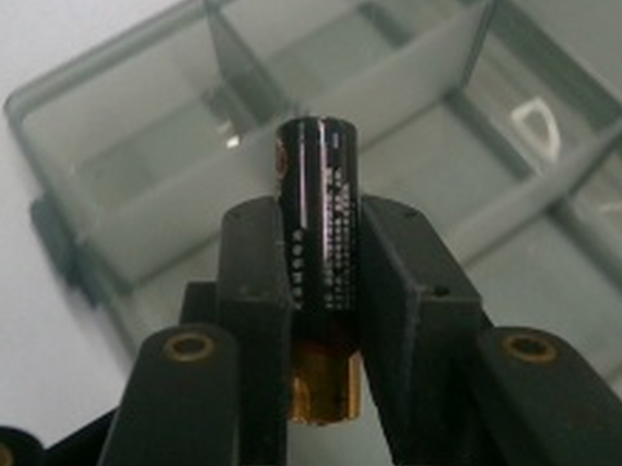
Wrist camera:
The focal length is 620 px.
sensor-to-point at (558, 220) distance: 0.186 meters
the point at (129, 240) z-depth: 0.157 meters
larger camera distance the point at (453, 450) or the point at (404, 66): The point at (404, 66)
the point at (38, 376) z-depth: 0.173 meters
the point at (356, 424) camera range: 0.167 meters
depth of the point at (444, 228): 0.188 meters
